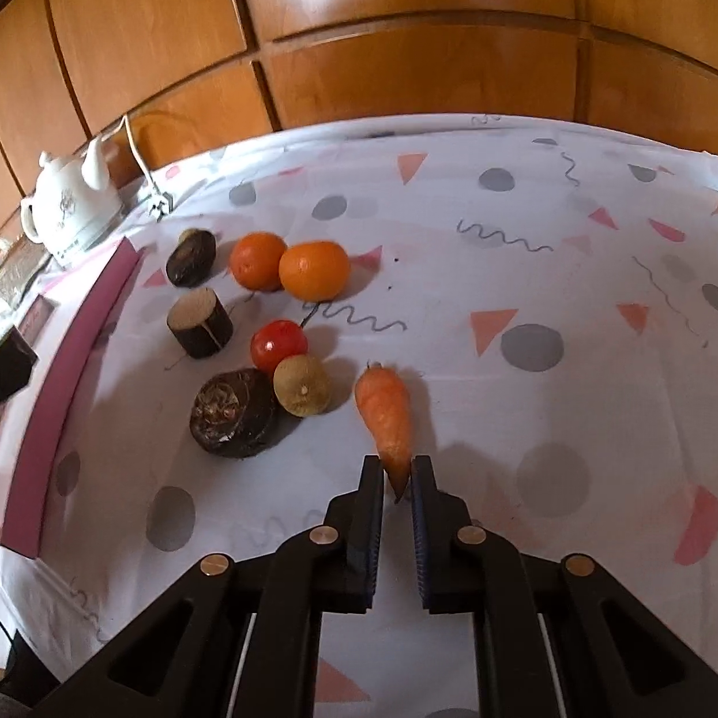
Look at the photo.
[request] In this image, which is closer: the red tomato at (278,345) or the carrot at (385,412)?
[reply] The carrot
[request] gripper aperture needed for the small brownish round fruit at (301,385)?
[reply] 25 millimetres
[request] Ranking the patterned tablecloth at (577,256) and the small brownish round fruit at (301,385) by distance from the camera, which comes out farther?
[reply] The patterned tablecloth
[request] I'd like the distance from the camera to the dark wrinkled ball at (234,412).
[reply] 136 millimetres
